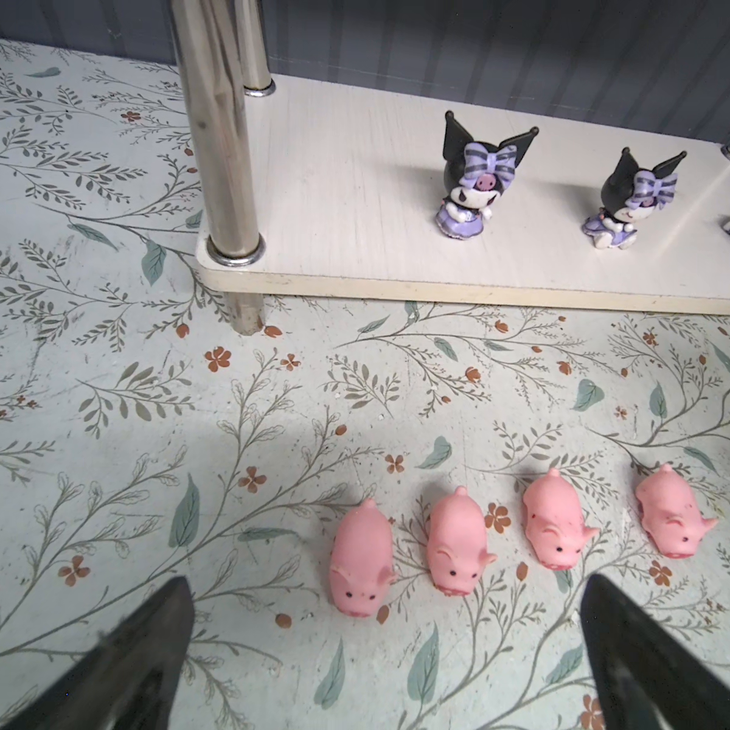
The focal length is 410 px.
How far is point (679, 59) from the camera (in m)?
0.500
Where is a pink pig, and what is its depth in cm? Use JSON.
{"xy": [456, 553], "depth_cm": 20.8}
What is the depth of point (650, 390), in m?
0.321
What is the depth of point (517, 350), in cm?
31.6
